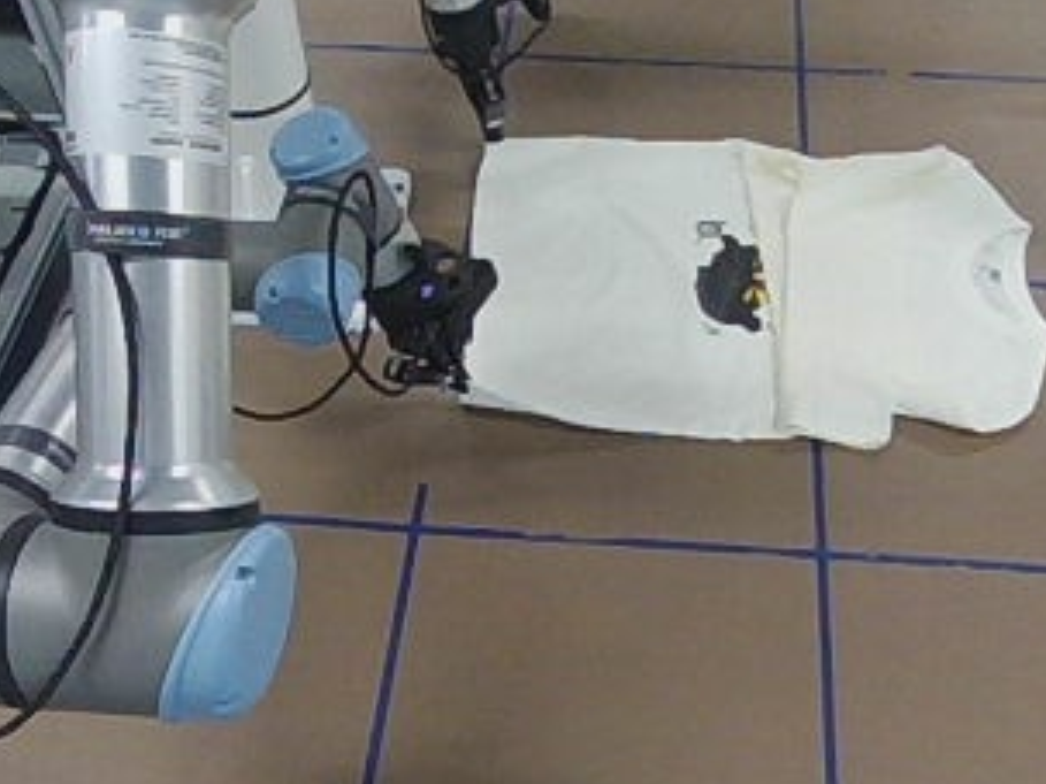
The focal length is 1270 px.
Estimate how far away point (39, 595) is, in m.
0.702
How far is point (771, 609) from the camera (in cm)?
120.6
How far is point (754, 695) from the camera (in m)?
1.151
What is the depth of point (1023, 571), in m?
1.232
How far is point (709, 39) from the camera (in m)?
1.747
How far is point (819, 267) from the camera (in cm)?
146.7
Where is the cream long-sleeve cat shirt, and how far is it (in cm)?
(667, 288), 145.3 cm
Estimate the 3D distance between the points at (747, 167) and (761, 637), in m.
0.682
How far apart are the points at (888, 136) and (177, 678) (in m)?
1.268
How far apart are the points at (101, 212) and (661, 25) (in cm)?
129.2
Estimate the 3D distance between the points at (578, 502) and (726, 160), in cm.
56.4
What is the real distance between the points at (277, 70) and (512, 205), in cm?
35.7
